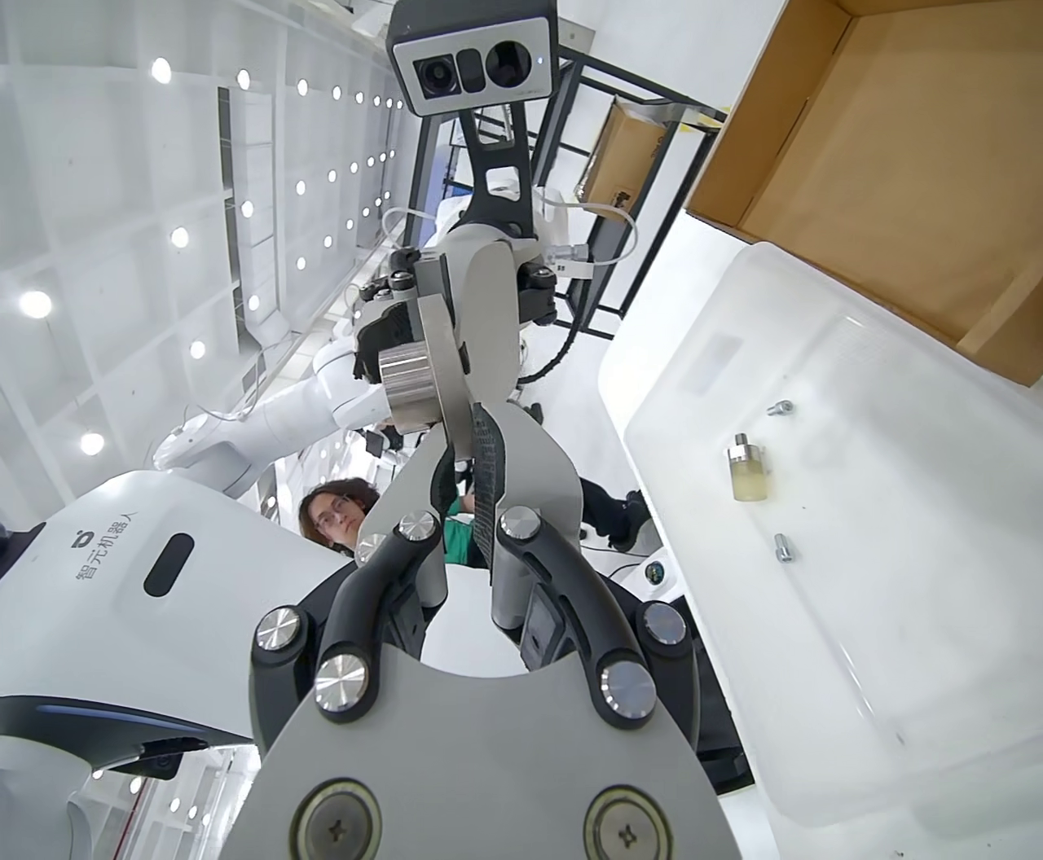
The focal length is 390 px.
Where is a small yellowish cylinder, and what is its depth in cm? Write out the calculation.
Location: (746, 476)
Endpoints: (741, 433), (753, 501)
Size in pixels = sqrt((753 - 741)^2 + (501 - 433)^2) = 69 px
Real size: about 6.0 cm
Depth = focal length * real size / size in pixels = 390 * 6.0 / 69 = 33.9 cm
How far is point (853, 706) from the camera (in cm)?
22.2
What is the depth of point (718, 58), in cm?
149.1
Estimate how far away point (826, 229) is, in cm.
29.7
